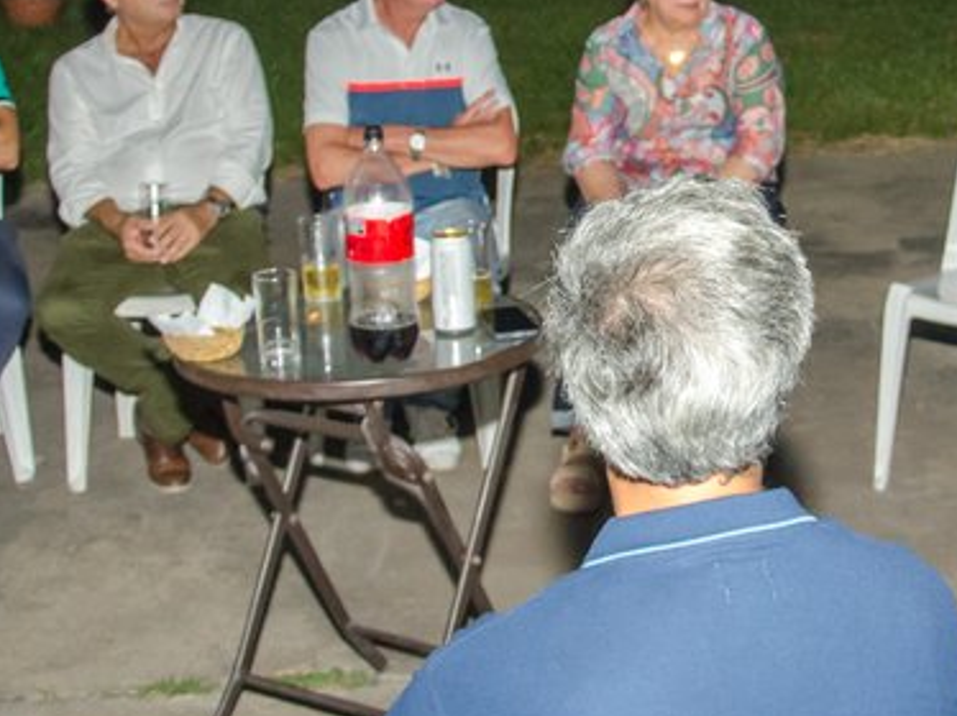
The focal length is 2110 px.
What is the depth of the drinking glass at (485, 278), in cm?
428.1
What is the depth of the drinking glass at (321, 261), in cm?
393.0
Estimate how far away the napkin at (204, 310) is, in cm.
378.3
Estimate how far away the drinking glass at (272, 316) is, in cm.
390.1
